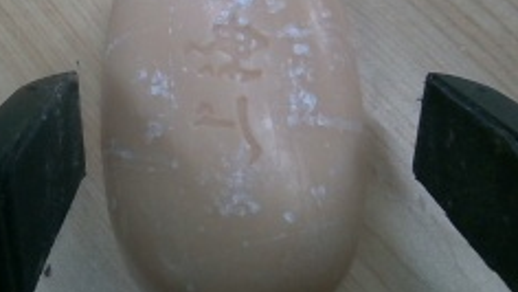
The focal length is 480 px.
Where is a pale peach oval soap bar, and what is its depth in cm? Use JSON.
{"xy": [233, 137], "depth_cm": 9.4}
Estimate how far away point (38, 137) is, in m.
0.08
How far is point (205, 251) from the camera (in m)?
0.09
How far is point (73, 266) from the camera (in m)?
0.12
